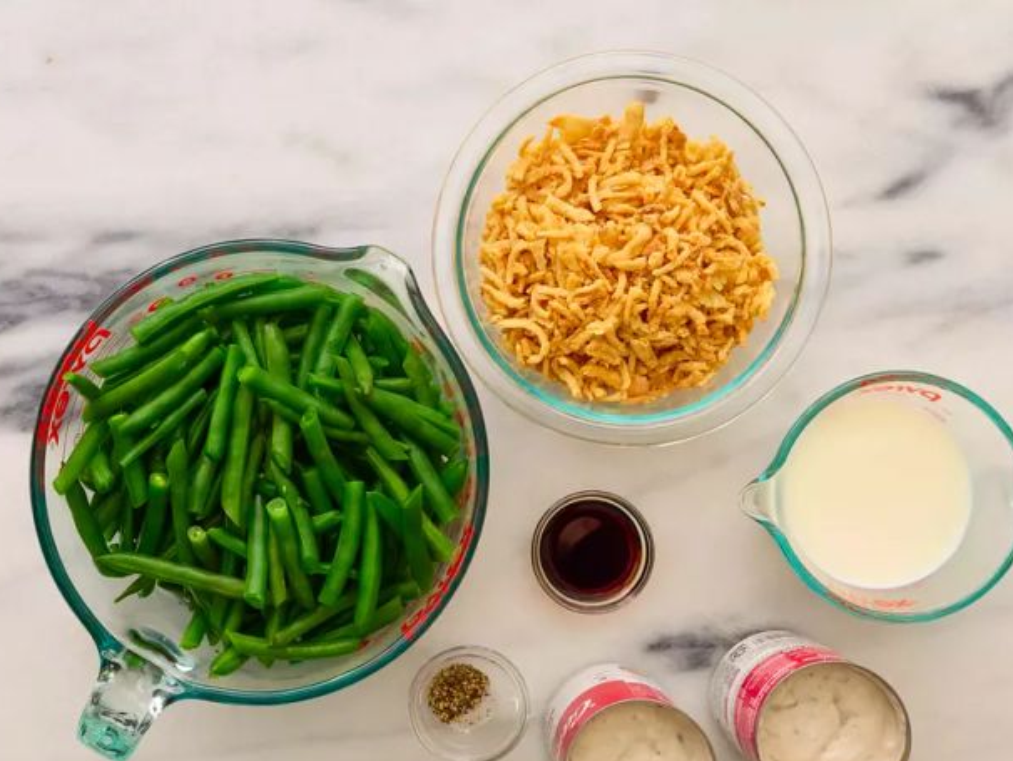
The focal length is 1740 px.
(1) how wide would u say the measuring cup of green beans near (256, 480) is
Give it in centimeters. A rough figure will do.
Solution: 20
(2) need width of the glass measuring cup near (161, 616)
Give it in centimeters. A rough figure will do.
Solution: 20
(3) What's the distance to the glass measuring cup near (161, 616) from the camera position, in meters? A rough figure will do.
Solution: 0.78
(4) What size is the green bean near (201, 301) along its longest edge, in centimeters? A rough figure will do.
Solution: 7
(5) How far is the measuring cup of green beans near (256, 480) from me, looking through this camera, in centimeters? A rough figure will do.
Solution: 75
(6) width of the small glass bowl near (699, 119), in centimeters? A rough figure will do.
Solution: 18
